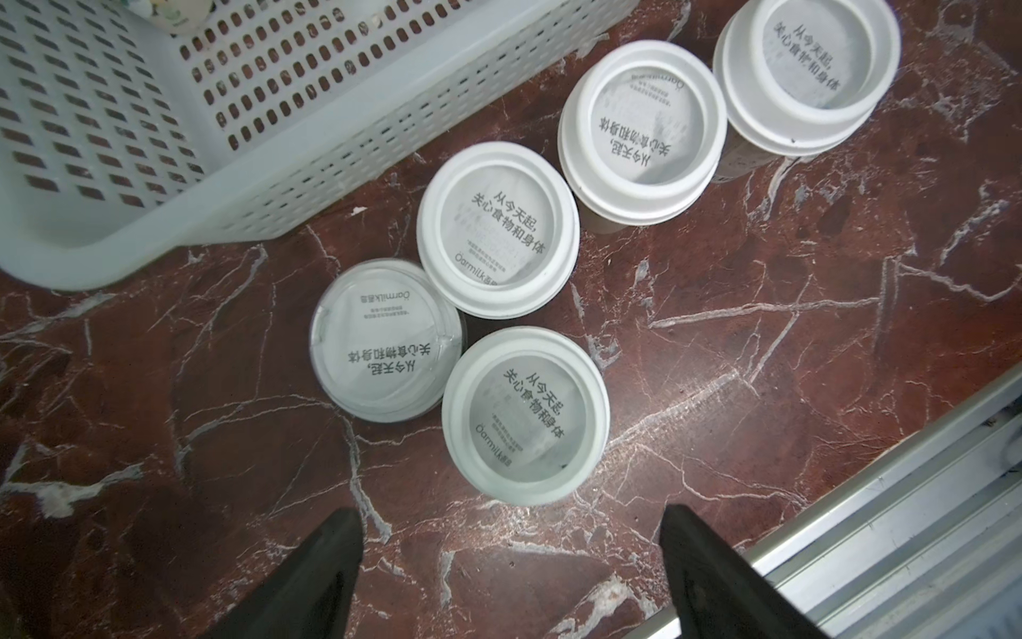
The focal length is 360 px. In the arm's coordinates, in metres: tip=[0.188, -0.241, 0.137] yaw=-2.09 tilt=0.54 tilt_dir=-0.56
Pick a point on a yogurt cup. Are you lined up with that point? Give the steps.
Yogurt cup: pixel (527, 407)
Going straight down, the gripper lands at: (506, 453)
Gap right in the image ≈ 0.009 m
Gap up in the image ≈ 0.019 m
Image right, in the arm's axes = (cos(yaw), sin(yaw)) = (cos(-2.09), sin(-2.09)) = (-0.496, -0.868)
Image up, in the arm's axes = (-sin(yaw), cos(yaw)) = (0.868, -0.496)
Move = gap right × image right + gap up × image up = 0.009 × (-0.496, -0.868) + 0.019 × (0.868, -0.496) = (0.012, -0.017) m
New position = tip + move = (0.188, -0.241) + (0.012, -0.017) = (0.200, -0.258) m
Length of the move = √(0.012² + (-0.017)²) = 0.021 m
Lined up (within 0.02 m)? 0.021 ≥ 0.02, so no
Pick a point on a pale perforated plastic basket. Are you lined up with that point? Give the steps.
Pale perforated plastic basket: pixel (168, 140)
Going straight down, the gripper lands at: (506, 453)
Gap right in the image ≈ -0.191 m
Gap up in the image ≈ 0.151 m
Image right, in the arm's axes = (cos(yaw), sin(yaw)) = (cos(-2.09), sin(-2.09)) = (-0.496, -0.868)
Image up, in the arm's axes = (-sin(yaw), cos(yaw)) = (0.868, -0.496)
Move = gap right × image right + gap up × image up = -0.191 × (-0.496, -0.868) + 0.151 × (0.868, -0.496) = (0.226, 0.091) m
New position = tip + move = (0.188, -0.241) + (0.226, 0.091) = (0.414, -0.150) m
Length of the move = √(0.226² + 0.091²) = 0.244 m
Lined up (within 0.02 m)? 0.244 ≥ 0.02, so no
